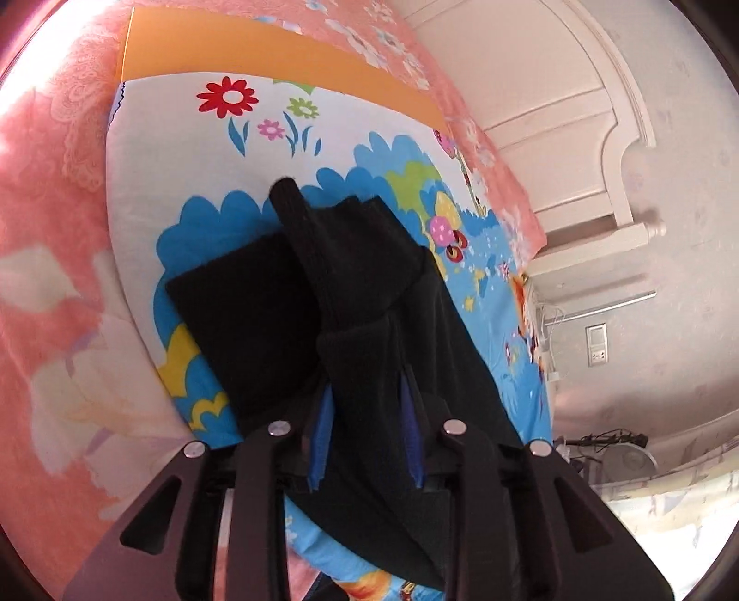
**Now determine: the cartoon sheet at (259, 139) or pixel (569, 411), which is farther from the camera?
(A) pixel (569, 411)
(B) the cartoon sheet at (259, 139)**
(A)

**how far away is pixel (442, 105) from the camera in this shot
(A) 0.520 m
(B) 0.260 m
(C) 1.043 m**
(A)

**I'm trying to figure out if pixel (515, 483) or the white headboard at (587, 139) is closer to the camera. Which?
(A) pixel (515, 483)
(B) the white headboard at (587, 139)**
(A)

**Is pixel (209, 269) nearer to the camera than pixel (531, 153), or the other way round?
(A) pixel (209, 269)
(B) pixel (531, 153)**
(A)

